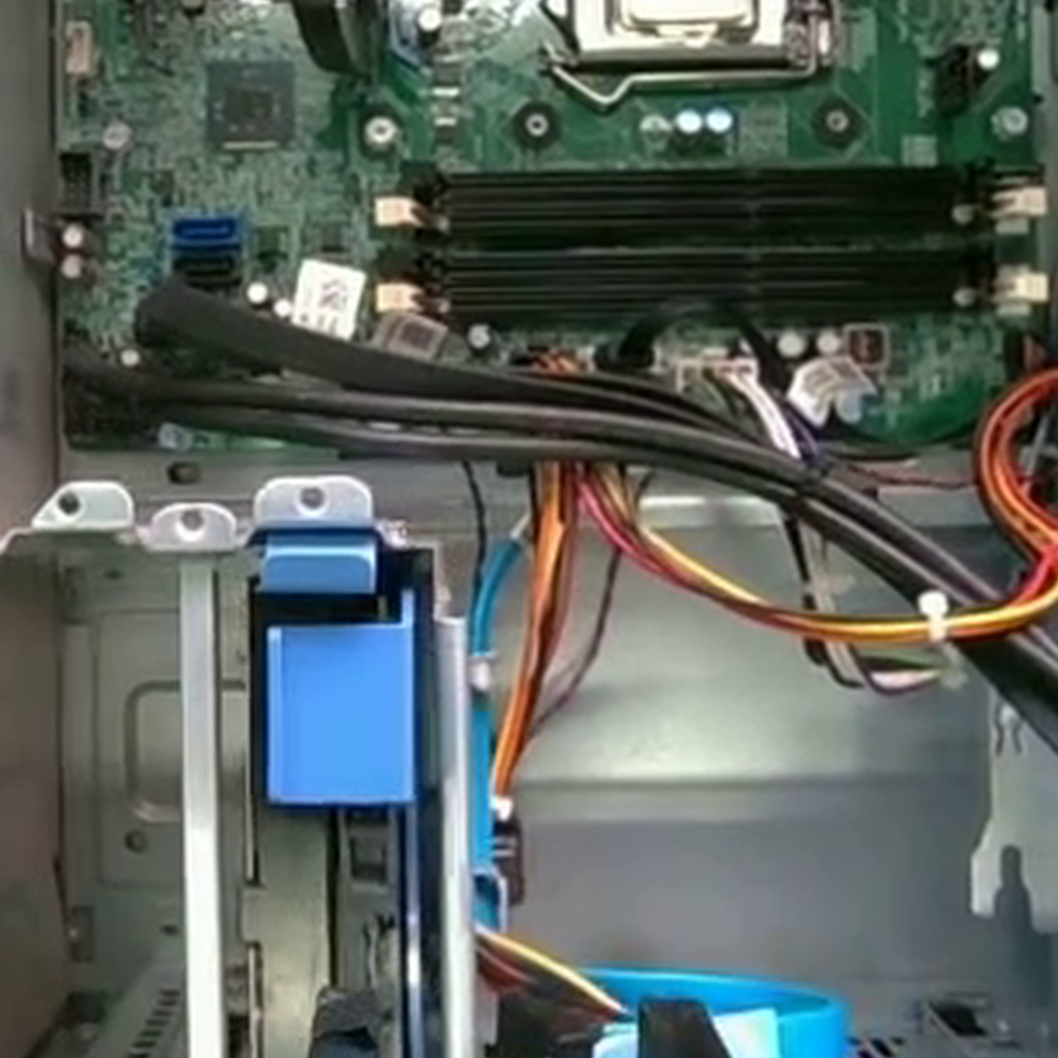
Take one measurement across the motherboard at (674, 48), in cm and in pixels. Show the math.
Real span ≈ 24.4 cm
Opposite edges: (57, 48), (1028, 48)
Span in the image = 1028 - 57 = 971 px
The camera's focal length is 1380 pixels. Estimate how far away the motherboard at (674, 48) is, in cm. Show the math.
Distance from the camera = focal length · real span / span in the image = 1380 · 24.4 / 971 = 34.7 cm
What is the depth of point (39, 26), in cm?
34.0
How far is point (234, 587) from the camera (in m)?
0.21
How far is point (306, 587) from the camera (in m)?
0.20
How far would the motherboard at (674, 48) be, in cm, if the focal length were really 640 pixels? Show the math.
Distance from the camera = focal length · real span / span in the image = 640 · 24.4 / 971 = 16.1 cm
